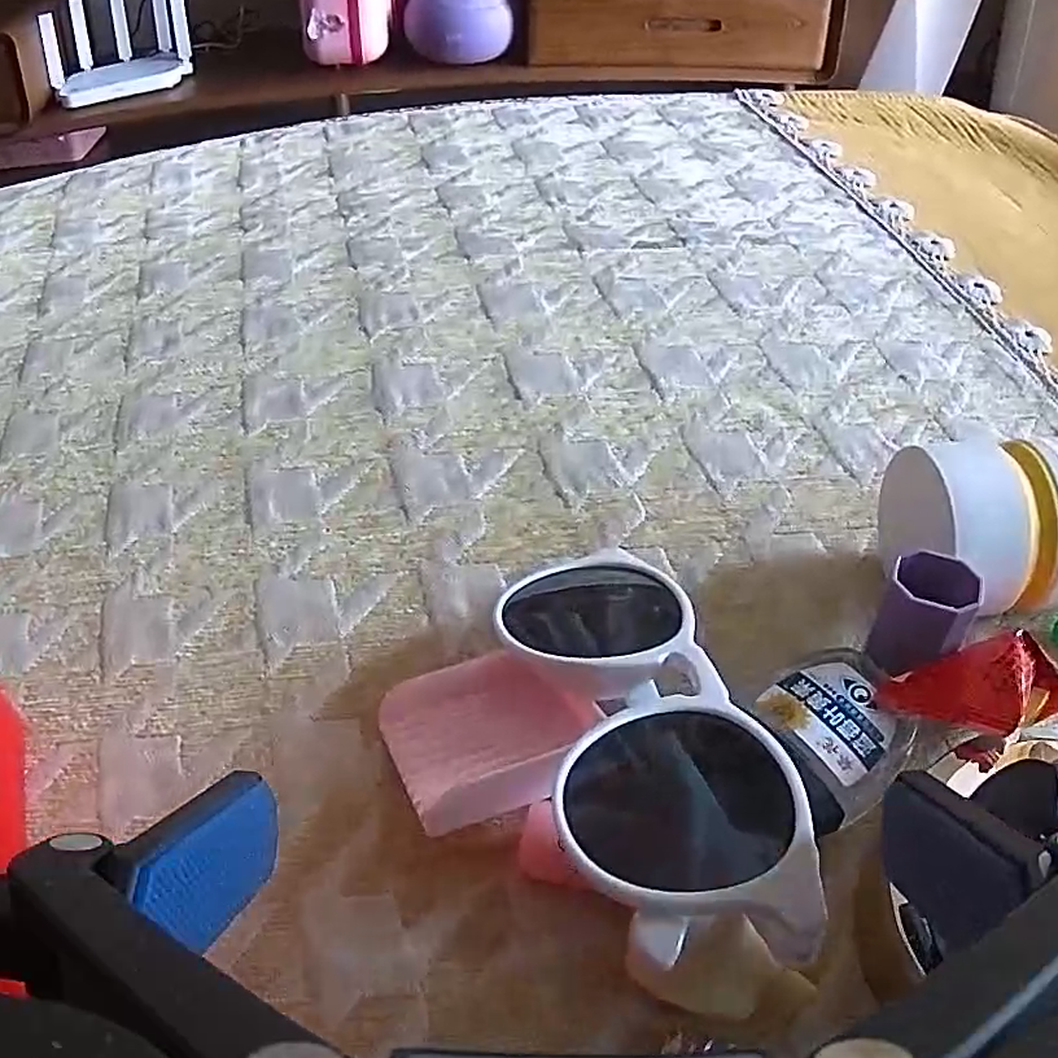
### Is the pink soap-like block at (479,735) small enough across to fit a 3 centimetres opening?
nope

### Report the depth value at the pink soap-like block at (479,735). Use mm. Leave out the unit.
203

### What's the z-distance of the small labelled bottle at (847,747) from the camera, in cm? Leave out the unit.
19.9

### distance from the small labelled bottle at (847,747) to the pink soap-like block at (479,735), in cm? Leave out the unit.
7.8

